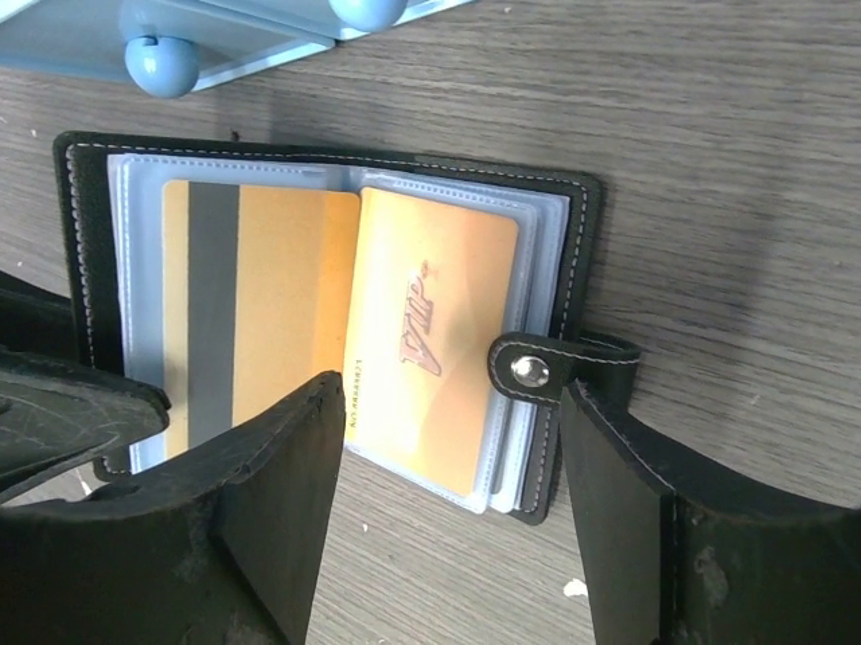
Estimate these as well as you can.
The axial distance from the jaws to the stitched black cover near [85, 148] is 42 millimetres.
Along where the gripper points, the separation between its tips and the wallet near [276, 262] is 39 millimetres.
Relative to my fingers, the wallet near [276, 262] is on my left.
